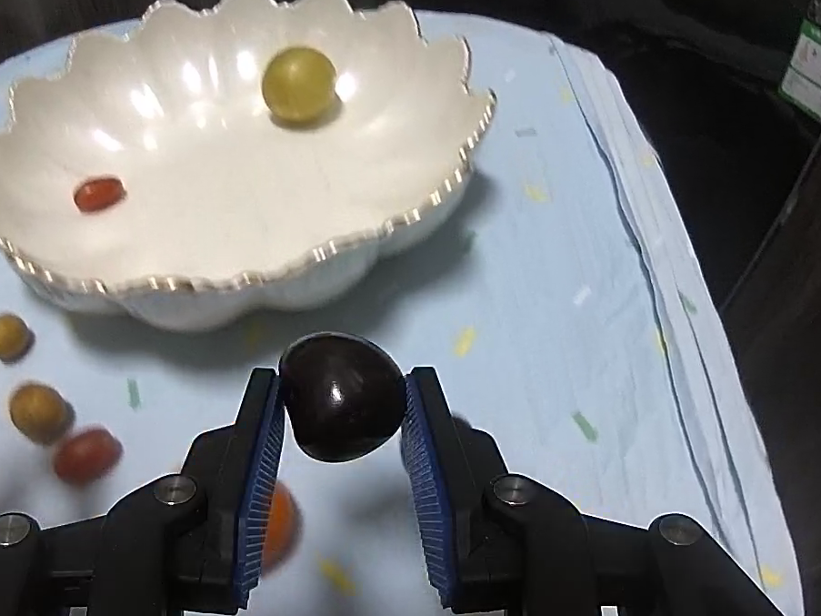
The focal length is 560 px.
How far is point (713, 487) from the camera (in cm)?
17.3
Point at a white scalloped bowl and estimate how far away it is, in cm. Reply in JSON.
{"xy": [240, 211], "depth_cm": 30.5}
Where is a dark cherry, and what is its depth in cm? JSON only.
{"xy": [341, 384], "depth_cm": 10.9}
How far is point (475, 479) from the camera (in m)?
0.08
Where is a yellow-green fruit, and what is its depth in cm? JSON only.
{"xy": [300, 80], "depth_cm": 33.4}
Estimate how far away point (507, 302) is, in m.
0.26
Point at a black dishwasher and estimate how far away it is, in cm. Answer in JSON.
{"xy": [730, 26], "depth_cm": 33.6}
